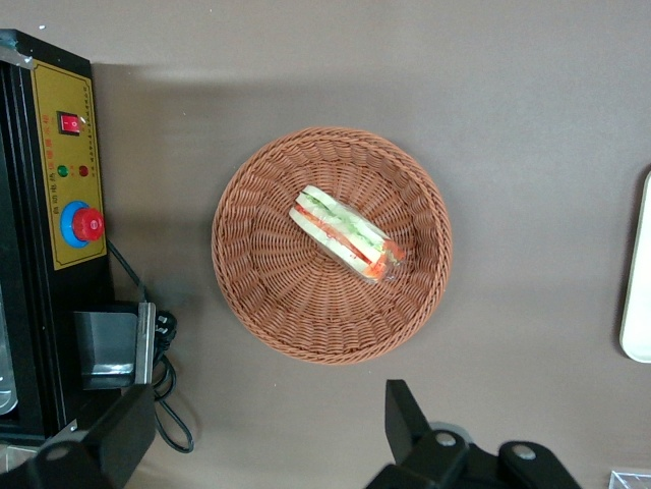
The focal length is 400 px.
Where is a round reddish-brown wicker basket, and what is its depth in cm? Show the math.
Position in the image: (263, 294)
Opposite edges: (212, 246), (452, 246)
Apparent size = 452 - 212 = 240 px
Physical size: about 29.3 cm
Depth = focal length * physical size / apparent size = 400 * 29.3 / 240 = 48.8 cm
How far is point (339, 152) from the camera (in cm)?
48.3
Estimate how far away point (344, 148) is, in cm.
47.2
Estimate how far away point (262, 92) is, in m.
0.508
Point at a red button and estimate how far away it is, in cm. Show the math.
Position in the image: (81, 224)
Opposite edges: (88, 208), (88, 241)
Apparent size = 241 - 208 = 33 px
Physical size: about 4.2 cm
Depth = focal length * physical size / apparent size = 400 * 4.2 / 33 = 50.9 cm
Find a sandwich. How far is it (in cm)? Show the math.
Position in the image: (349, 230)
Opposite edges: (331, 254), (359, 215)
Apparent size = sqrt((359 - 331)^2 + (254 - 215)^2) = 48 px
Physical size: about 5.2 cm
Depth = focal length * physical size / apparent size = 400 * 5.2 / 48 = 43.3 cm
